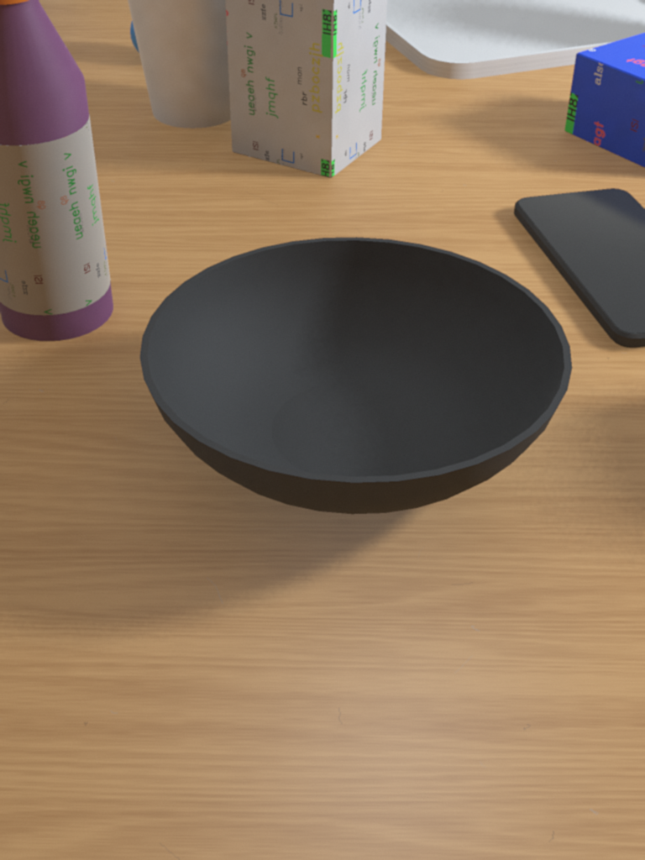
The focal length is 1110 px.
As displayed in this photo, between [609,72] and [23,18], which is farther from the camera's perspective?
[609,72]

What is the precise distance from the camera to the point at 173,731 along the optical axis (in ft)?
1.182

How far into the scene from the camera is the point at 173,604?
1.323 ft

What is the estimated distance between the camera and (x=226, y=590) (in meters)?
0.409

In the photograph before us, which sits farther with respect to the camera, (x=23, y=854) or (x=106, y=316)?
(x=106, y=316)

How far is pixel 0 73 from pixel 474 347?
23.2cm

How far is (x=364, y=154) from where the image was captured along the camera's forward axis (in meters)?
0.701

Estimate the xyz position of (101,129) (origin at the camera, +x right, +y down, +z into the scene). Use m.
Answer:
(-0.145, -0.196, 0.727)

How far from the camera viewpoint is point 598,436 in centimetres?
48.1

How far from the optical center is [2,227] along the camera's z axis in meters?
0.499

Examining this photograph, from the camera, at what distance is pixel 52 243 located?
0.503 metres

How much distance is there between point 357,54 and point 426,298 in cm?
21.2

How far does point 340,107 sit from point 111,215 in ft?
0.488

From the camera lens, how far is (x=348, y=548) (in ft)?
1.398

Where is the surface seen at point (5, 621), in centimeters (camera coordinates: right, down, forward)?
(-11.3, 6.8, 39.6)

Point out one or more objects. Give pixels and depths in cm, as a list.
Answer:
- bowl [355, 371]: 50.9 cm

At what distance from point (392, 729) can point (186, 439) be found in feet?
0.419

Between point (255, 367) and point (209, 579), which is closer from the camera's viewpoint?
point (209, 579)
